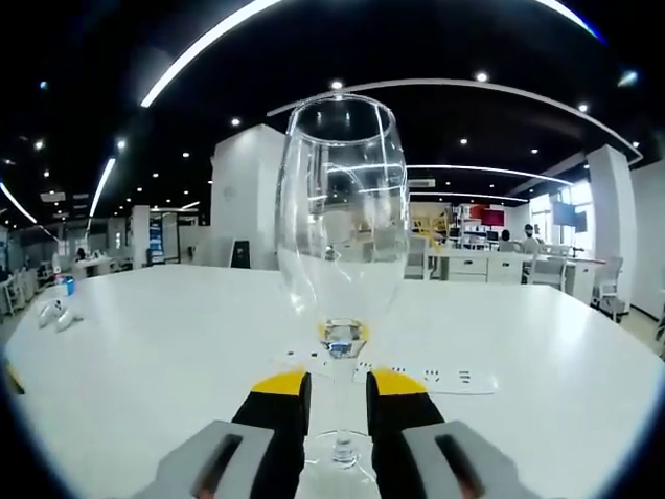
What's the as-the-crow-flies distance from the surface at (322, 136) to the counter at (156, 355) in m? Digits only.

0.37

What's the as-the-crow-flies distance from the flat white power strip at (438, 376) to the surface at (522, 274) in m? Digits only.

2.00

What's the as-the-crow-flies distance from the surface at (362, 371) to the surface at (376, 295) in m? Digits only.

0.21

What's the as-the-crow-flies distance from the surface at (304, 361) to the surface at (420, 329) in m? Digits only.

0.22

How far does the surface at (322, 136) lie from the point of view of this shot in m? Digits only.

0.08

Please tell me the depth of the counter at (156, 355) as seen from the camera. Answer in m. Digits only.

0.23

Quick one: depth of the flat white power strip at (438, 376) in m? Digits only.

0.21

